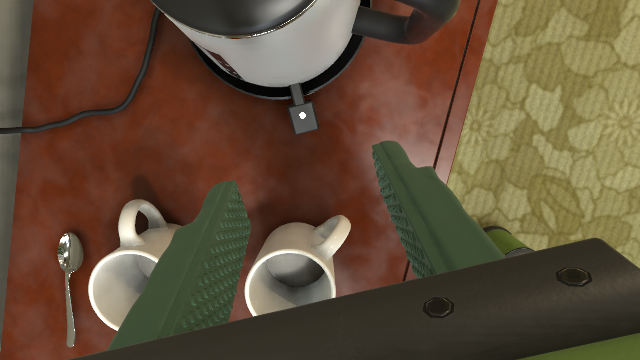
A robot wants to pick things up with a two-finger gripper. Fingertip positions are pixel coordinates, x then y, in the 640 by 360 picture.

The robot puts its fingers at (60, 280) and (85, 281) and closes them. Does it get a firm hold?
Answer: Yes

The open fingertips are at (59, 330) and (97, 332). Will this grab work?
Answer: No

